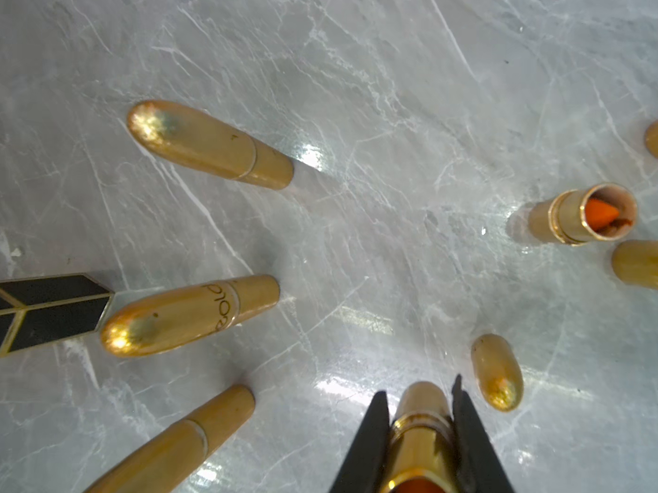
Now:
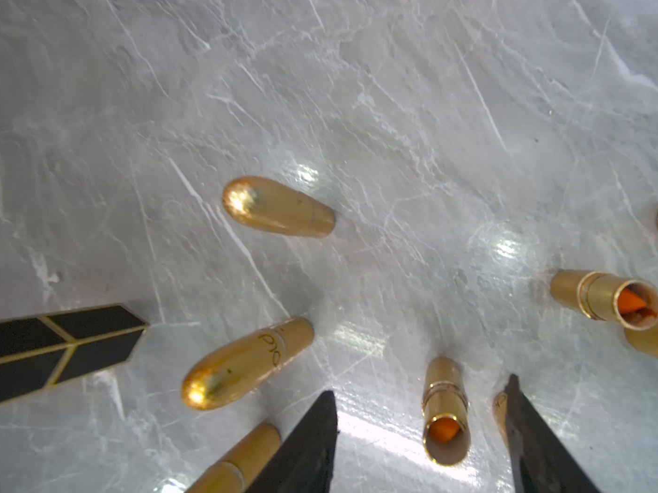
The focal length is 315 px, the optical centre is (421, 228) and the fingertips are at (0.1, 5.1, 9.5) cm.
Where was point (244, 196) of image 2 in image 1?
[150, 119]
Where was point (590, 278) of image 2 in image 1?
[561, 197]
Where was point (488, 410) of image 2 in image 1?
[466, 357]
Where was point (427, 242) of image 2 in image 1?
[393, 184]
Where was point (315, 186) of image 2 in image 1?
[270, 135]
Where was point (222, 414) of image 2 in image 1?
[195, 378]
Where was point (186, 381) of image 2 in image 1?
[106, 325]
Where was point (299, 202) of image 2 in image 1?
[233, 137]
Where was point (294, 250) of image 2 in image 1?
[253, 205]
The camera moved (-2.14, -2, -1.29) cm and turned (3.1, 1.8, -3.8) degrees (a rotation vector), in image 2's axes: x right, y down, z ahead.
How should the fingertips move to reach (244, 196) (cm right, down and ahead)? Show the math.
Same point in image 1: (150, 119)
Lens distortion: small
With the camera's turn undone = (150, 119) rotated by (-3.1, -1.8, 3.8) degrees = (145, 117)
Disparity in x = 145 - 244 = -99 px
Pixels from centre = 145 - 421 = -276 px
Depth = (focal length * move right - pixels from centre * move ahead) / disparity = (315 * (-2.14) - (-276) * (-1.29)) / (-99) = (-674.1 - 356.04) / (-99) = -1030.14 / (-99) = 10.4 cm
Right of the camera = (x - centre x) * depth / focal length = (244 - 421) * 10.4 / 315 = -5.8 cm
Down from the camera = (y - centre y) * depth / focal length = (196 - 228) * 10.4 / 315 = -1.1 cm
Offset = (right, down, depth) - fingertips = (-5.8, -1.1, 10.4) - (0.1, 5.1, 9.5) = (-5.9, -6.2, 0.9) cm
Between the fingers? no
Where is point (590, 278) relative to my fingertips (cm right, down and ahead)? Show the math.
Same point in image 1: (561, 197)
Lens distortion: small, but non-square pixels can throw off triangulation
Estimated depth: about 13.0 cm
Right of the camera: about 7.0 cm
Down from the camera: about 1.9 cm
Offset = (right, down, depth) - fingertips = (7.0, 1.9, 13.0) - (0.1, 5.1, 9.5) = (6.9, -3.2, 3.5) cm
Between the fingers? no
